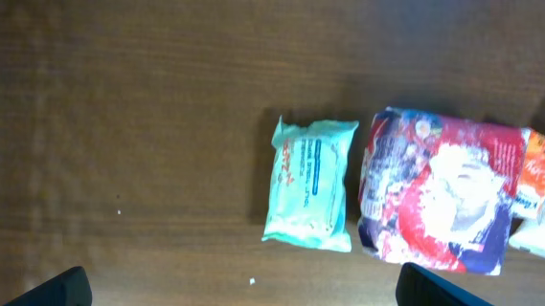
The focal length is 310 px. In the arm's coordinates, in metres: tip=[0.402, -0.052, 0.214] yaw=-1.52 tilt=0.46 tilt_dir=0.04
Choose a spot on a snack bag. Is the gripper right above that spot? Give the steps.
Snack bag: pixel (306, 219)
Going straight down, the gripper lands at: (243, 206)
Error right in the picture ~ 0.057 m
Error up in the picture ~ -0.008 m
Picture right, in the arm's axes = (cos(yaw), sin(yaw)) = (cos(-1.52), sin(-1.52)) = (0.051, -0.999)
Picture up, in the arm's axes = (-sin(yaw), cos(yaw)) = (0.999, 0.051)
Move = error right * picture right + error up * picture up = 0.057 * (0.051, -0.999) + (-0.008) * (0.999, 0.051) = (-0.005, -0.057) m
Goal = tip + move = (0.402, -0.052) + (-0.005, -0.057) = (0.397, -0.109) m
Distance to move = sqrt((-0.005)**2 + (-0.057)**2) = 0.057 m
Lined up (within 0.02 m)? 0.057 >= 0.02, so no
